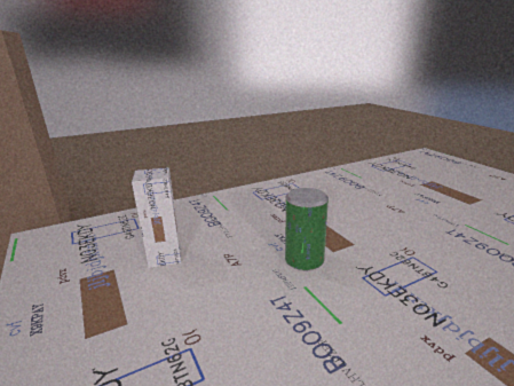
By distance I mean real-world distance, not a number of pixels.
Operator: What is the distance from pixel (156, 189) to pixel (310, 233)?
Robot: 9.4 in.
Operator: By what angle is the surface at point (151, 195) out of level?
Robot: 90°.
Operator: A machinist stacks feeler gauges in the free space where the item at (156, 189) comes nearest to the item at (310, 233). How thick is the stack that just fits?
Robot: 6.8 in.
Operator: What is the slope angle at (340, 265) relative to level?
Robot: 0°.
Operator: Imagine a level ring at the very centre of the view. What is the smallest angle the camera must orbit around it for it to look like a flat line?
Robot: 23°.
